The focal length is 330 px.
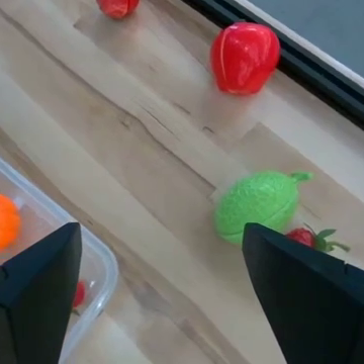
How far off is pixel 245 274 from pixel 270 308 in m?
0.200

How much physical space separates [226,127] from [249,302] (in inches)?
6.18

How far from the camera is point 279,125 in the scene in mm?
318

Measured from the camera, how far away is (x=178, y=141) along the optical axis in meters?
0.315

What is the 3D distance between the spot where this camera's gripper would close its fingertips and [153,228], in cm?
18.9

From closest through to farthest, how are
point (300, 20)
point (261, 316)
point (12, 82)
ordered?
point (261, 316) → point (12, 82) → point (300, 20)

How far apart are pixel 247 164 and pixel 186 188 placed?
0.195 ft

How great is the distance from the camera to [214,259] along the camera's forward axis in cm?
29.0

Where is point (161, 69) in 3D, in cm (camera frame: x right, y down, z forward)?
(-2.2, -11.4, 33.3)

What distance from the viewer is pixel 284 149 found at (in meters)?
0.313

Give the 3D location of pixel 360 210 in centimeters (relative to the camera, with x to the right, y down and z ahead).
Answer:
(15.0, 2.4, 30.0)

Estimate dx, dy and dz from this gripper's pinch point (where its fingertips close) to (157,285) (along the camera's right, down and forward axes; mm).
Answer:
(-18, 71, 175)

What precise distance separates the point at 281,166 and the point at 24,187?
0.723 feet

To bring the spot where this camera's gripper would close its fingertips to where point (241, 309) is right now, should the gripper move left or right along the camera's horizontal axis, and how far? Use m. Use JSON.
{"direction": "right", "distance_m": 0.052}

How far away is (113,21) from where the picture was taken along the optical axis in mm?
346

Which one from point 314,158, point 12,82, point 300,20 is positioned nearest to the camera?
point 314,158

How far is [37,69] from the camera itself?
0.334 m

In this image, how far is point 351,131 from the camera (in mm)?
316

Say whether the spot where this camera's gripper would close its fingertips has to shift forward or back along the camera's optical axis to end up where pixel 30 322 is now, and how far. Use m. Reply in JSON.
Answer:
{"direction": "back", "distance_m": 0.047}

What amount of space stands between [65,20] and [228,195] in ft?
0.856

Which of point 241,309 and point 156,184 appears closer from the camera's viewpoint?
point 241,309

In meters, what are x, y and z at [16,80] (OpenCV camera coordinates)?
(-0.176, -0.109, 0.331)

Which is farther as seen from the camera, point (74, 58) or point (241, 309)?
point (74, 58)

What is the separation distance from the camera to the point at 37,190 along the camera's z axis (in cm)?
23.5

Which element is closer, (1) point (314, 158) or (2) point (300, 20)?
(1) point (314, 158)

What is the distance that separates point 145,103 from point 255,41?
0.370 feet

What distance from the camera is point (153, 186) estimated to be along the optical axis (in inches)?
12.01
